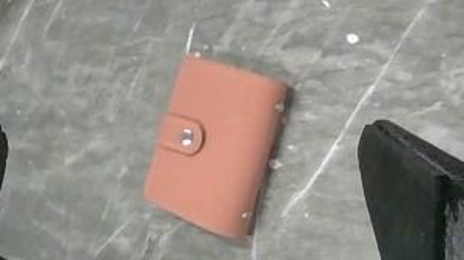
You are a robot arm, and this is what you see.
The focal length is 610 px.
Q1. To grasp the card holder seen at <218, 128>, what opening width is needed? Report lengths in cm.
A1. Roughly 7.7cm.

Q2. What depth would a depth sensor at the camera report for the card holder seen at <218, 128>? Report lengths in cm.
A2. Roughly 39.4cm.

